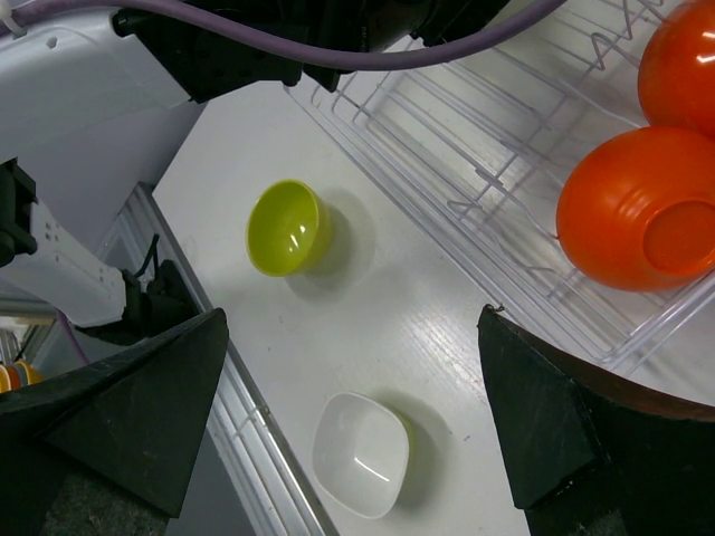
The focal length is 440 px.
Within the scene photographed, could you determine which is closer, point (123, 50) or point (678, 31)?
point (123, 50)

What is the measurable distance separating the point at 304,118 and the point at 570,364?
55.2cm

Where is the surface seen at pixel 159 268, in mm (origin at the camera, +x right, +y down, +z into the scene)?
(-328, 4, 693)

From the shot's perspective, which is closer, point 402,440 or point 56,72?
point 56,72

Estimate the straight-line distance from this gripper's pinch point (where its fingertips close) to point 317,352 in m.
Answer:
0.374

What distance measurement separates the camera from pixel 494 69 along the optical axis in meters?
0.444

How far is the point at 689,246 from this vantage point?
0.822 feet

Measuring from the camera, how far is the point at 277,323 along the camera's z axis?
1.815 ft

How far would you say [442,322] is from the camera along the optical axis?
43.1 cm

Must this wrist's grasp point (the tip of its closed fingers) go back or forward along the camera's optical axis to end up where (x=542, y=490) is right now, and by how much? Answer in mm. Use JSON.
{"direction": "back", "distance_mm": 55}

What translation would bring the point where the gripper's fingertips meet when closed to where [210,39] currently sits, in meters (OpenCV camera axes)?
(-0.069, -0.126, 0.059)

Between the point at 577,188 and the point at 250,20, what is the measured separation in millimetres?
219

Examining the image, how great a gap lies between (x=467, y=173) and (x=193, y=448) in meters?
0.382

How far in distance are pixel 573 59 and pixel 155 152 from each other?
68.2 centimetres

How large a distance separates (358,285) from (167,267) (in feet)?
1.170

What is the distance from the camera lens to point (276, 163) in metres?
0.603

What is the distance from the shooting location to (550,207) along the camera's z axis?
392 millimetres

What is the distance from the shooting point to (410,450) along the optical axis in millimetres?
411

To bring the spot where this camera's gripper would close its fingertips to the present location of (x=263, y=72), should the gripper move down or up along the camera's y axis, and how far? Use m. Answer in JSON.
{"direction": "up", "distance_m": 0.121}

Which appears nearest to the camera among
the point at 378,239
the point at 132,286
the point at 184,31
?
the point at 184,31

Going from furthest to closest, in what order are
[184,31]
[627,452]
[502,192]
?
1. [502,192]
2. [184,31]
3. [627,452]

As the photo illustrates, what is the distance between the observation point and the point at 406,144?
19.23 inches

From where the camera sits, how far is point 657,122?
0.972 ft

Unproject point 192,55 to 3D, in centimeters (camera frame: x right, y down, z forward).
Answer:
(-8.6, -10.4, 21.6)

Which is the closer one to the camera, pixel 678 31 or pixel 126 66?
pixel 126 66

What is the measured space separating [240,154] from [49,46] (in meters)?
0.445

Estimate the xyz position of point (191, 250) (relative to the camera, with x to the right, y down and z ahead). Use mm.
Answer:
(-272, -24, 681)
